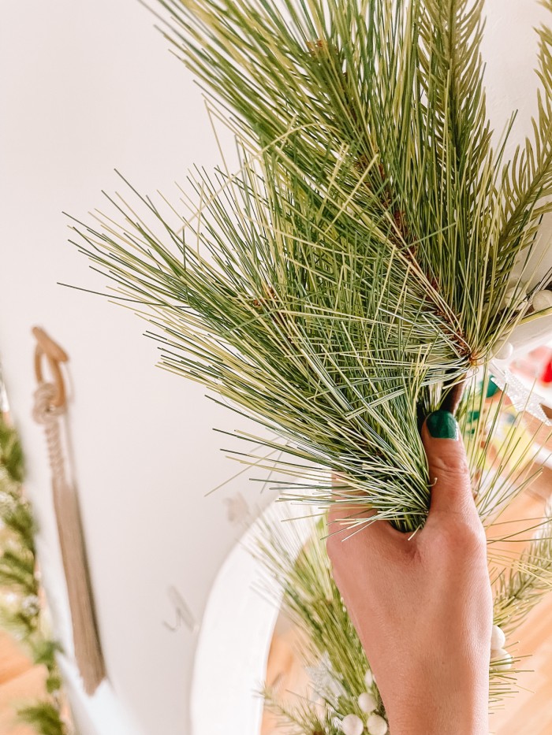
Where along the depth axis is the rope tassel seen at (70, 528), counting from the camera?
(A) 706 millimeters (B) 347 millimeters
(A)
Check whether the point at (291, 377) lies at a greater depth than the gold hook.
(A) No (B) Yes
(A)
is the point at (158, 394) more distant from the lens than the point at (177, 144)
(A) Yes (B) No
(A)
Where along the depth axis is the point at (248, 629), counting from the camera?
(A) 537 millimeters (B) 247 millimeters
(A)
